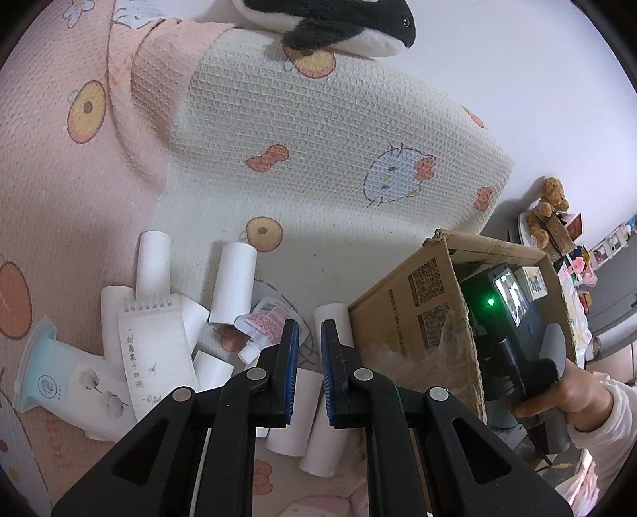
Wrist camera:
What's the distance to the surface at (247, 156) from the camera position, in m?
About 0.29 metres from the camera.

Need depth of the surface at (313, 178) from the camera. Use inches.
13 inches.

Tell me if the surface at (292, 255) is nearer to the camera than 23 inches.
Yes.

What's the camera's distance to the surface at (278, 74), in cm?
Estimated at 19 centimetres.

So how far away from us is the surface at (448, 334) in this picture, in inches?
About 6 inches from the camera.

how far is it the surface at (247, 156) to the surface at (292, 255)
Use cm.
They're about 15 centimetres apart.

